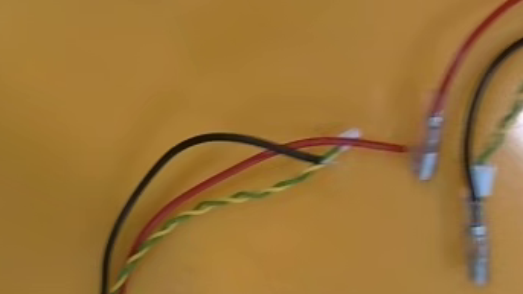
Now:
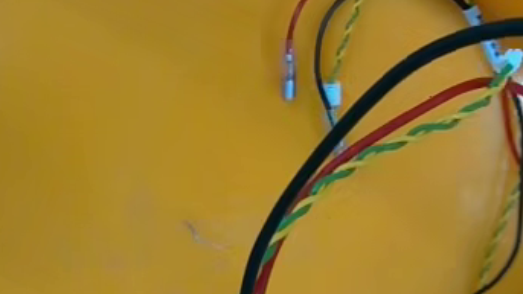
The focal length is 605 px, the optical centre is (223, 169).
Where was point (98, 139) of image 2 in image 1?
[131, 208]
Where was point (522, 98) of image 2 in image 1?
out of view
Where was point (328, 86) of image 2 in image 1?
[479, 168]
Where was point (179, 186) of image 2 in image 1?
[240, 285]
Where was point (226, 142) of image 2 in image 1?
[318, 231]
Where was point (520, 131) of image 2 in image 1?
out of view
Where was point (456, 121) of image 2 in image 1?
out of view
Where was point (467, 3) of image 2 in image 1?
out of view
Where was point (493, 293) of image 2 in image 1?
out of view
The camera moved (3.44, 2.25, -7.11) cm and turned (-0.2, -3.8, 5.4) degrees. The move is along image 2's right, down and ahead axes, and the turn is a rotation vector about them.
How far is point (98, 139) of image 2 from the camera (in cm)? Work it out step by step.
Same point in image 1: (131, 208)
Lens distortion: small
With the camera's turn undone = (131, 208) rotated by (0.2, 3.8, -5.4) degrees = (176, 212)
Parallax in x = 176 - 98 = 78 px
Pixels from centre = 176 - 223 = -47 px
Depth = (focal length * move right - pixels from centre * move ahead) / parallax = (605 * 3.44 - (-47) * (-7.11)) / 78 = (2081.2 - 334.17) / 78 = 1747.03 / 78 = 22.4 cm
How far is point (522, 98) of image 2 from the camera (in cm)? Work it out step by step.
Same point in image 1: out of view, so can't triangulate
Depth ≈ 21.3 cm
